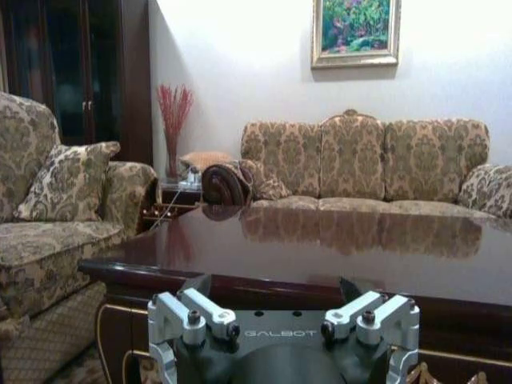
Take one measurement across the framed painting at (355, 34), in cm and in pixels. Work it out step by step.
Actual span ≈ 78.4 cm
Edges: (313, 34), (398, 34)
Span in pixels = 398 - 313 = 85 px
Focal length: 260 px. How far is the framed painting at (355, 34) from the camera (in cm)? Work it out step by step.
Depth = focal length × actual span / span in pixels = 260 × 78.4 / 85 = 239.8 cm
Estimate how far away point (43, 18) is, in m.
2.796
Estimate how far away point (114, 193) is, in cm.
146.8
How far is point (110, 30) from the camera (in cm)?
261.7
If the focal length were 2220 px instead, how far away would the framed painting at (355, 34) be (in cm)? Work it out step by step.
Depth = focal length × actual span / span in pixels = 2220 × 78.4 / 85 = 2047.6 cm
